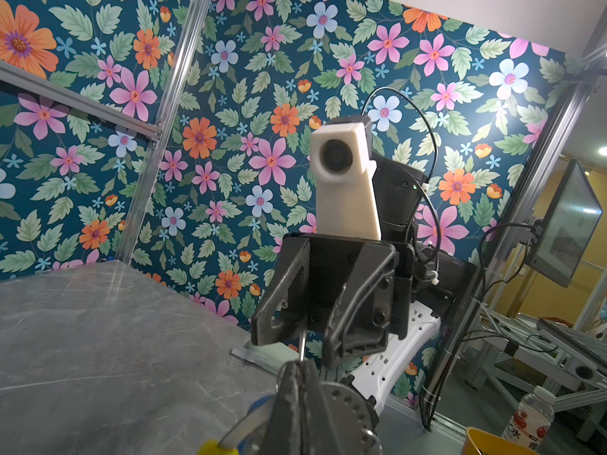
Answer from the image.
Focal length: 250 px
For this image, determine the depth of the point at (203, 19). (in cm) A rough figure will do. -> 78 centimeters.
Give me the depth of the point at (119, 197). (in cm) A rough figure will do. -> 77 centimeters.
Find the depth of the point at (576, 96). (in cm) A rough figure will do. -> 59 centimeters.
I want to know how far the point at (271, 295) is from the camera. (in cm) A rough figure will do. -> 14 centimeters.
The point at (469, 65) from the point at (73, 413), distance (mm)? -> 1027 millimeters.
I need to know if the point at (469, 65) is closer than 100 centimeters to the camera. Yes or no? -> Yes.
